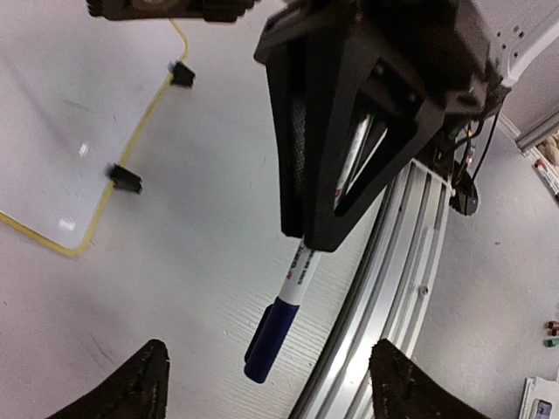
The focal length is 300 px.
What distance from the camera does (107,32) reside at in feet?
0.771

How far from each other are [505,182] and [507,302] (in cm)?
22.8

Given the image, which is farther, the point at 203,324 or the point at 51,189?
the point at 203,324

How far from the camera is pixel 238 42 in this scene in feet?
1.333

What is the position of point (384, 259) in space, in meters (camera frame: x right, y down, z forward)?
(0.128, 0.063, 0.316)

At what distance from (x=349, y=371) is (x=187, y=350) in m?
0.157

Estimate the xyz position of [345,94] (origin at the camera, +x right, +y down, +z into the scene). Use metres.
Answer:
(0.023, -0.035, 0.088)

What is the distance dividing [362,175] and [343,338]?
212 millimetres

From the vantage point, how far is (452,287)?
0.319m

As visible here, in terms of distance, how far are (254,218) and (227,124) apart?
12.0 centimetres

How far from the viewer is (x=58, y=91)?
19.8cm

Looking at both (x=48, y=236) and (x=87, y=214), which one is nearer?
(x=48, y=236)

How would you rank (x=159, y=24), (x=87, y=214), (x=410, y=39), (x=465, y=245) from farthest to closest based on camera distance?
(x=465, y=245)
(x=159, y=24)
(x=87, y=214)
(x=410, y=39)

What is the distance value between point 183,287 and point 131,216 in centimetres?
8.8

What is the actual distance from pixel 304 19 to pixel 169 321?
253mm

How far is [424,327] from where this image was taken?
289 millimetres

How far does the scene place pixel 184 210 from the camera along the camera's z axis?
290mm

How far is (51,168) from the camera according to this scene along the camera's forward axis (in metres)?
0.198

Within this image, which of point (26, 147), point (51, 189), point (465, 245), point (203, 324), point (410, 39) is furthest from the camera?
point (465, 245)

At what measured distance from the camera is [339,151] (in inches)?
3.84

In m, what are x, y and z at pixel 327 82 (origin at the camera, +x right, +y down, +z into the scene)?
(0.018, -0.039, 0.088)

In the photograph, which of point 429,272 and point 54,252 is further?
point 429,272

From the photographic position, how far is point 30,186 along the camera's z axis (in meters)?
0.180
